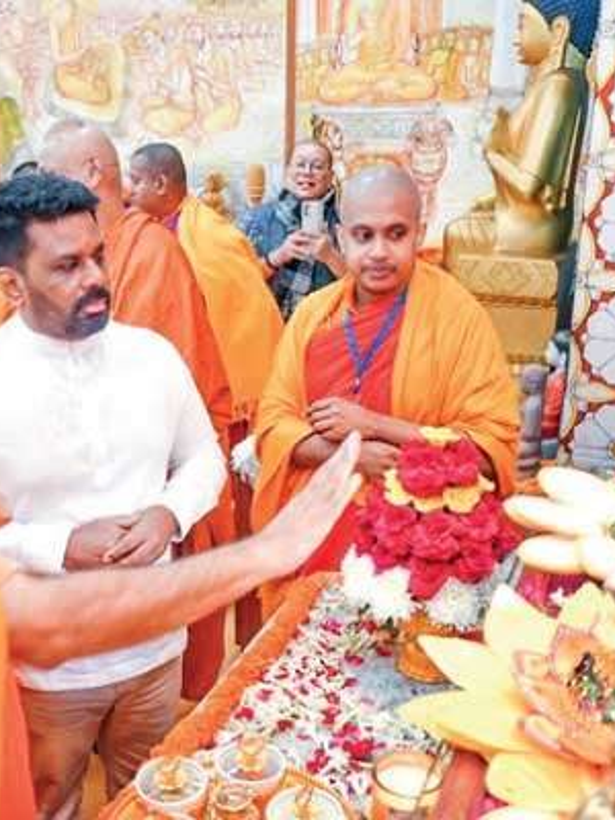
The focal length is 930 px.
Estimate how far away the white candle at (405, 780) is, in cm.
156.5
